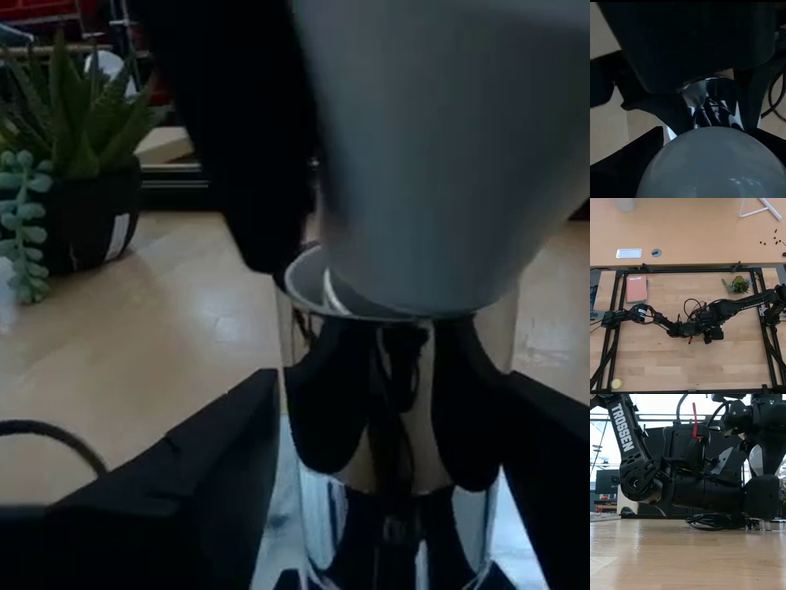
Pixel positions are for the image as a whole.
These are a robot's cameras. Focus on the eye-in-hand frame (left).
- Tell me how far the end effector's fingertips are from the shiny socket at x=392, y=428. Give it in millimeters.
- 31mm
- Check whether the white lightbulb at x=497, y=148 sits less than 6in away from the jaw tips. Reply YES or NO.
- YES
